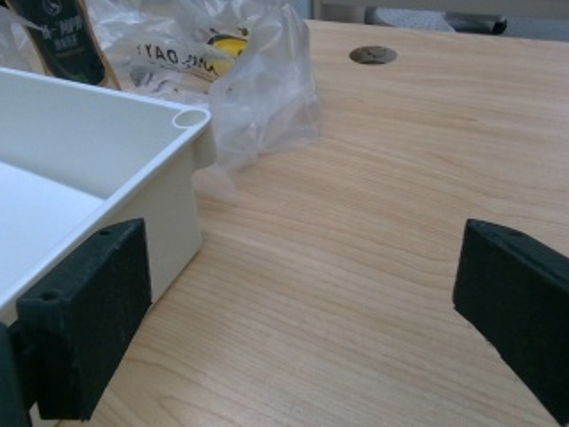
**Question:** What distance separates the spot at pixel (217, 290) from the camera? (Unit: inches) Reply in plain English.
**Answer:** The spot at pixel (217, 290) sits about 8 inches away.

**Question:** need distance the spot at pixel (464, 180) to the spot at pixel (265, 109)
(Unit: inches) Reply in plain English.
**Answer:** About 6 inches, straight-line.

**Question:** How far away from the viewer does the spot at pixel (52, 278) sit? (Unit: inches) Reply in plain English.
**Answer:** 3 inches or so.

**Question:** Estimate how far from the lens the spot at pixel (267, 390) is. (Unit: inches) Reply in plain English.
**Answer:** The depth is 7 inches.

